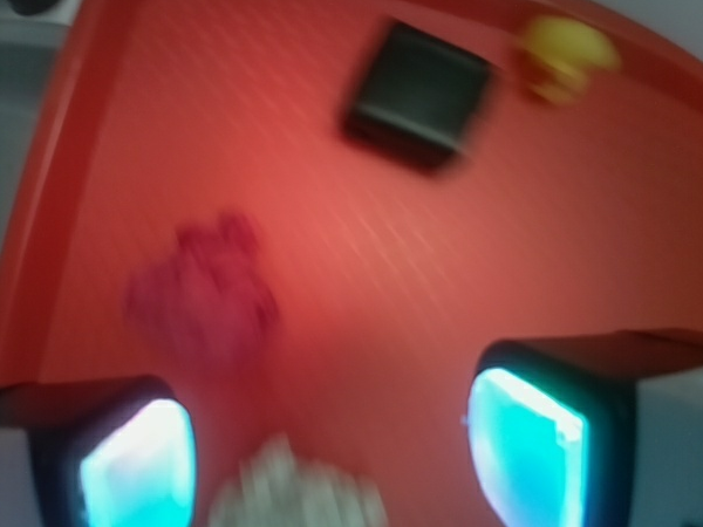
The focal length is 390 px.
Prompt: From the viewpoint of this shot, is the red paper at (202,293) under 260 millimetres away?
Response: Yep.

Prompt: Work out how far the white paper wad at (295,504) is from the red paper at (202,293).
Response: Straight line: 85 millimetres.

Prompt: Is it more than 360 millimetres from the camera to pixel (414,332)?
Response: Nope.

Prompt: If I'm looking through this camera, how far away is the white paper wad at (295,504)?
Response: Looks like 137 millimetres.

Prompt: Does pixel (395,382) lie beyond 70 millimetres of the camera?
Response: Yep.

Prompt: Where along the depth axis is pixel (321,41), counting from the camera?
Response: That's 160 millimetres.

